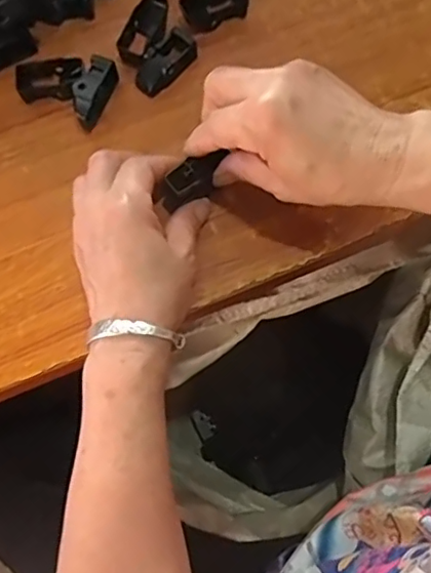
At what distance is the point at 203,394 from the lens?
82.8cm

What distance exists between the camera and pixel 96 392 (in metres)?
0.337

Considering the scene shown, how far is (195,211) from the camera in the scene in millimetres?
403

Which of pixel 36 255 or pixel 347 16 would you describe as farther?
pixel 347 16

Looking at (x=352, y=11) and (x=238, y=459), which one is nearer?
(x=352, y=11)

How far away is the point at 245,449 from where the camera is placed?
2.643 feet

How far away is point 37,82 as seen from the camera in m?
0.448

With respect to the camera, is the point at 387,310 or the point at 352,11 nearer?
the point at 352,11

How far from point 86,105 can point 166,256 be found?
149mm

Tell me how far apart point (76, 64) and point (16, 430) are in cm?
30.8

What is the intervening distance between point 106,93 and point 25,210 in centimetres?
10.7

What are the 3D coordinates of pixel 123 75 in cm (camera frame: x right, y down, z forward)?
(-6.9, -15.8, 45.7)

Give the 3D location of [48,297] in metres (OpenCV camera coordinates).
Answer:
(-0.115, 0.008, 0.408)

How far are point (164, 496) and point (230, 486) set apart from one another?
30.8cm

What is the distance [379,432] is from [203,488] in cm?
18.6

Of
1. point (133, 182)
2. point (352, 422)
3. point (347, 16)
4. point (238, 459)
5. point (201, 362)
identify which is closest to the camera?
point (133, 182)

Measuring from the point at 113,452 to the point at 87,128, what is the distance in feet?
0.802

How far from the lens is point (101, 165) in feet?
1.255

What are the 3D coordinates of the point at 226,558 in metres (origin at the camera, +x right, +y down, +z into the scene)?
(0.010, 0.265, 0.557)

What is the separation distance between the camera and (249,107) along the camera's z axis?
334 millimetres

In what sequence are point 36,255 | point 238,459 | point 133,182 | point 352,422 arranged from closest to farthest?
1. point 133,182
2. point 36,255
3. point 352,422
4. point 238,459

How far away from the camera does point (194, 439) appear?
803mm

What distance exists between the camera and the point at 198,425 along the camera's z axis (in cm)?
81.2
